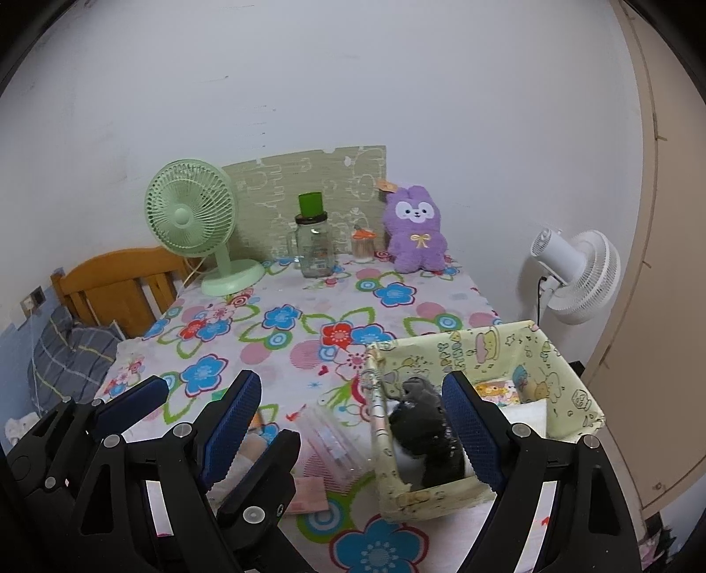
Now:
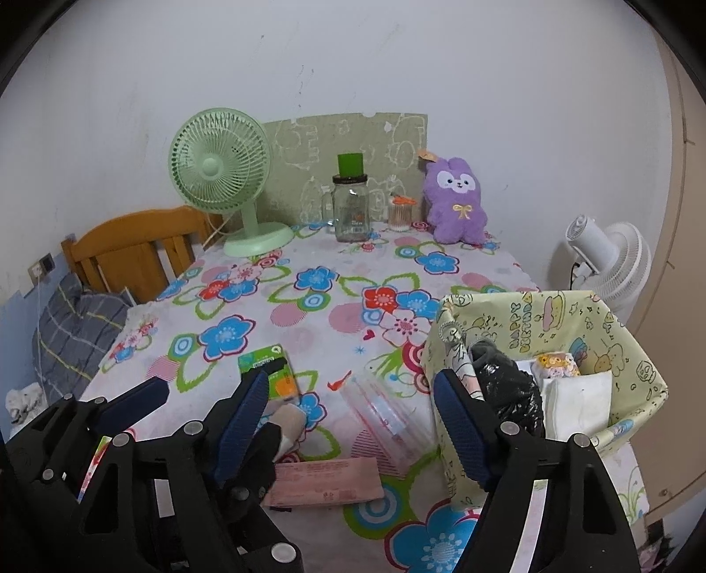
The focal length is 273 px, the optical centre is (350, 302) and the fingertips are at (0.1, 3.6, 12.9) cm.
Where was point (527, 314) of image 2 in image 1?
[457, 351]
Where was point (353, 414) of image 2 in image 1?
[305, 441]
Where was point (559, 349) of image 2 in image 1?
[502, 376]
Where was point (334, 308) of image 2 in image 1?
[295, 346]
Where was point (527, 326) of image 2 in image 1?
[460, 361]
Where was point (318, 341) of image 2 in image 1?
[280, 378]
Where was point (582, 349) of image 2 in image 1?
[523, 375]
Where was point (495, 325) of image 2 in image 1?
[425, 363]
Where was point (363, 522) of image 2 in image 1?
[312, 528]
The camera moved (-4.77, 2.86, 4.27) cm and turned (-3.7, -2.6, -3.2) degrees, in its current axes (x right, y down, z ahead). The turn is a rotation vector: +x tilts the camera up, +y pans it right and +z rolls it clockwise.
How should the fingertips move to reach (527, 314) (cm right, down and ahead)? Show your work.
Same point in image 1: (457, 351)
Lens distortion: too large to triangulate
Estimated depth ≈ 21.8 cm
Right of the camera ≈ 16.6 cm
Down from the camera ≈ 1.2 cm
Offset = (right, down, depth) - fingertips = (16.6, 1.2, 21.8) - (0.1, 3.6, 12.9) = (16.5, -2.4, 8.9) cm
If I closed now, would that point be between the fingertips? no
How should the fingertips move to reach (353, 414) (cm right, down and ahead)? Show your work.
Same point in image 1: (305, 441)
Lens distortion: too large to triangulate
Estimated depth ≈ 24.0 cm
Right of the camera ≈ 0.3 cm
Down from the camera ≈ 10.6 cm
Offset = (right, down, depth) - fingertips = (0.3, 10.6, 24.0) - (0.1, 3.6, 12.9) = (0.2, 7.0, 11.1) cm
If I closed now, would that point be between the fingertips? no
